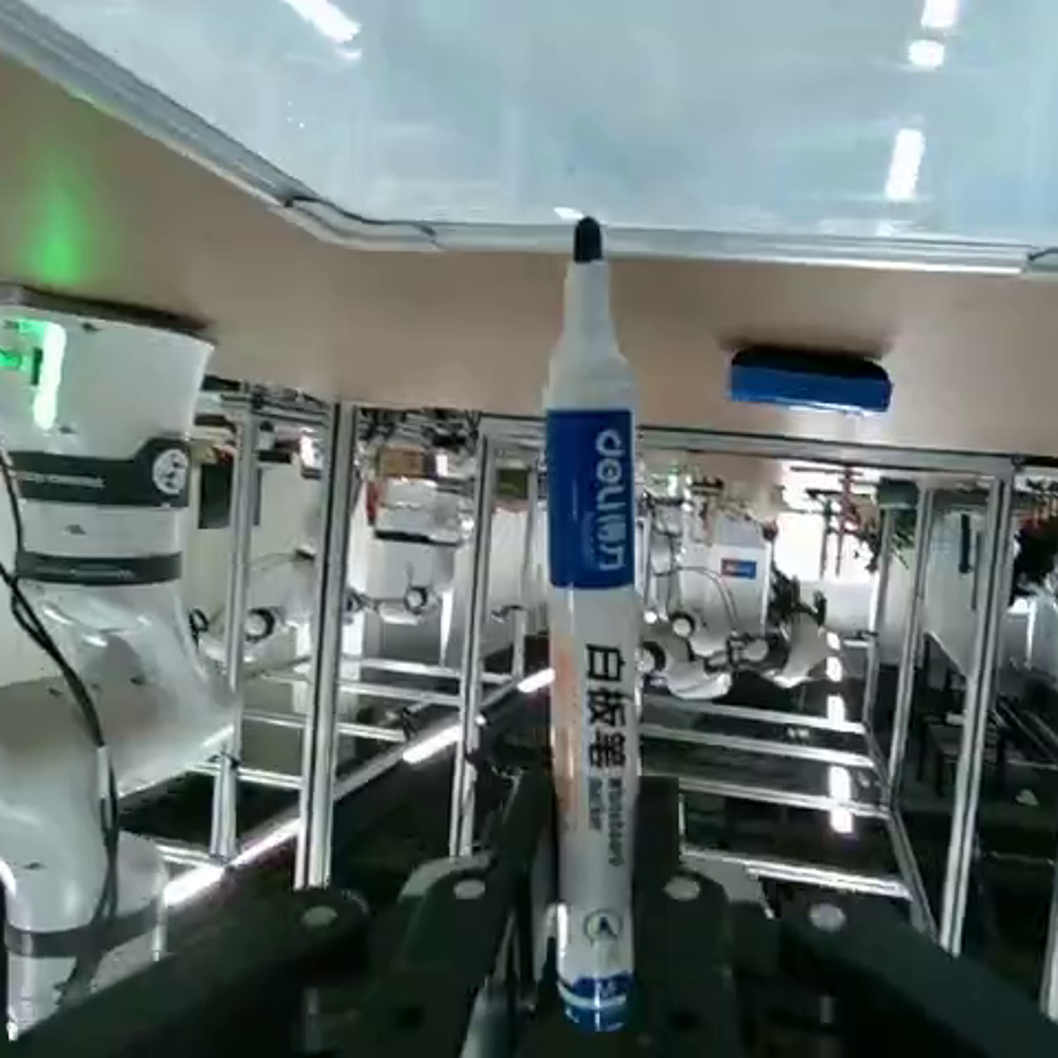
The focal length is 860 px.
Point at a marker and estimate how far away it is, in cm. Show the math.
Position in the image: (591, 380)
Edges: (549, 625), (637, 624)
Size in the image = √((637 − 549)² + (625 − 624)²) = 88 px
Real size ≈ 1.4 cm
Depth = focal length × real size ÷ size in the image = 860 × 1.4 ÷ 88 = 13.7 cm
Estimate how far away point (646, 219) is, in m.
0.29
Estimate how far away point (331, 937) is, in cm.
10.0
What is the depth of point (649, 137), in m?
0.22
